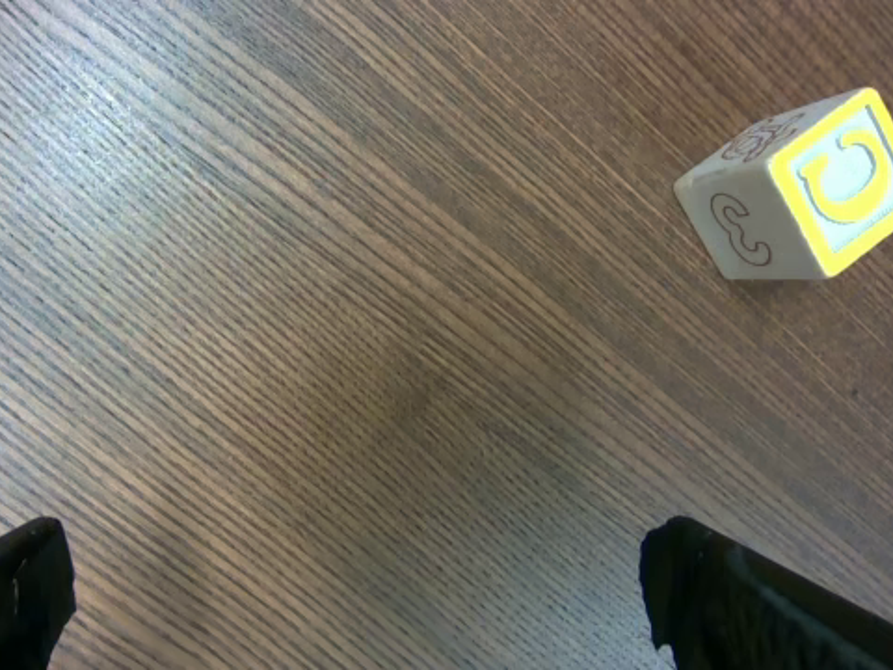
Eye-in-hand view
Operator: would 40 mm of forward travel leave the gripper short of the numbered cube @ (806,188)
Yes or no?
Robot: Yes.
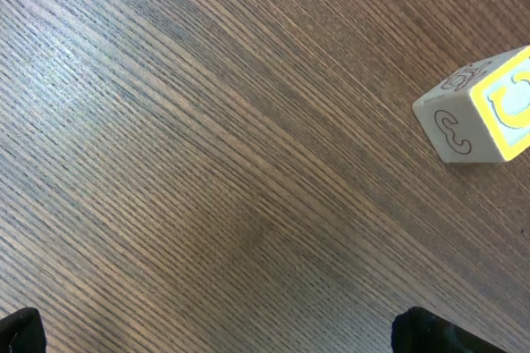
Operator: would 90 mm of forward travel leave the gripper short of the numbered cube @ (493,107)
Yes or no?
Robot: No.
